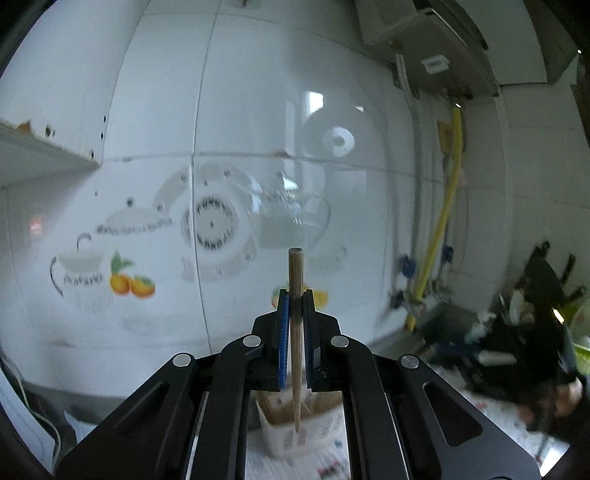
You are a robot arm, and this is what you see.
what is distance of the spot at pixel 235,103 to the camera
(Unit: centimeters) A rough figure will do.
It's 25 cm away.

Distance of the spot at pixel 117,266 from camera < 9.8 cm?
no

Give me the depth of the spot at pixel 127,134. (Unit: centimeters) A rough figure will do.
It's roughly 20 cm from the lens.

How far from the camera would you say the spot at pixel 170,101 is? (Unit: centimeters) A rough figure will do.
That's 21 cm.

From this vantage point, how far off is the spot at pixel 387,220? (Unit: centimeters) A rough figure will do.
I'd estimate 40 cm.

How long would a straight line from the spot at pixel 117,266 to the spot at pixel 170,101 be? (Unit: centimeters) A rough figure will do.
About 22 cm apart.

